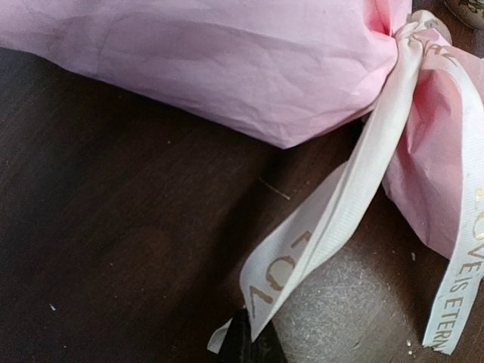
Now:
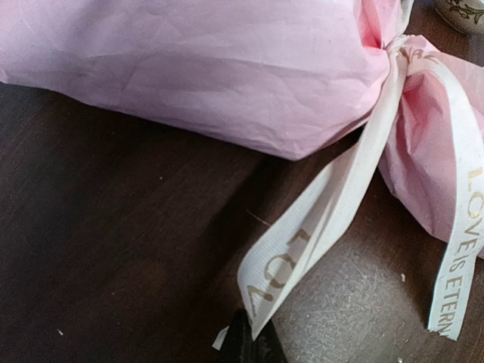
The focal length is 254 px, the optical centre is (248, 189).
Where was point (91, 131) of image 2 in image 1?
[96, 95]
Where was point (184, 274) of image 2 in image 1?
[190, 243]
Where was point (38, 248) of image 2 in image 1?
[33, 216]
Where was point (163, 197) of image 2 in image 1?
[171, 162]
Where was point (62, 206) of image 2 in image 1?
[61, 171]
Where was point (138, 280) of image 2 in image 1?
[139, 249]
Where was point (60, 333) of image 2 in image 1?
[53, 308]
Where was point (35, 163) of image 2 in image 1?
[35, 128]
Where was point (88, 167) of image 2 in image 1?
[91, 131]
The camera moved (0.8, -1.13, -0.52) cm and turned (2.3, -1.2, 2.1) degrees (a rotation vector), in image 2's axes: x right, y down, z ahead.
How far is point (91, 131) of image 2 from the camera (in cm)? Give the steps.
In image 1: (96, 95)
Lens distortion: too large to triangulate
Depth by eye ≈ 13.5 cm
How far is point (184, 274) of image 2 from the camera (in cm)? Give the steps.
In image 1: (190, 243)
Lens distortion: too large to triangulate
Depth by eye ≈ 11.6 cm
